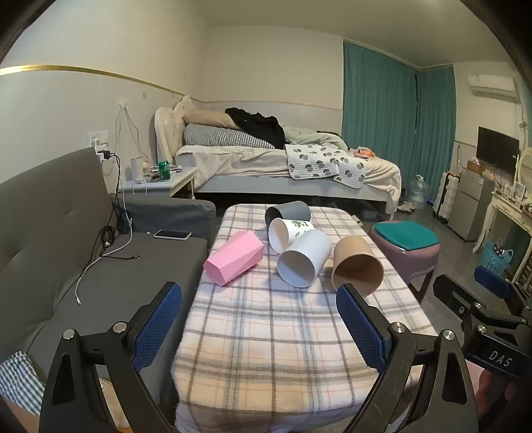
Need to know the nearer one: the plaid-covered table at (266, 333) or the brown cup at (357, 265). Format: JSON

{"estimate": "plaid-covered table"}

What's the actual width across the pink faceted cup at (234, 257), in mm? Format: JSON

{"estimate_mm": 58}

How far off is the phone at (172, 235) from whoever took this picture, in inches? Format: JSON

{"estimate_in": 33.5}

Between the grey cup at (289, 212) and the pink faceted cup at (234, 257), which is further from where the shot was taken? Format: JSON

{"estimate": "grey cup"}

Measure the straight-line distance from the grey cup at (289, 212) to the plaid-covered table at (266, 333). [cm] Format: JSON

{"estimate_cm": 29.1}

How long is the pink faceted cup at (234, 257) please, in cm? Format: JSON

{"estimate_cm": 10.8}

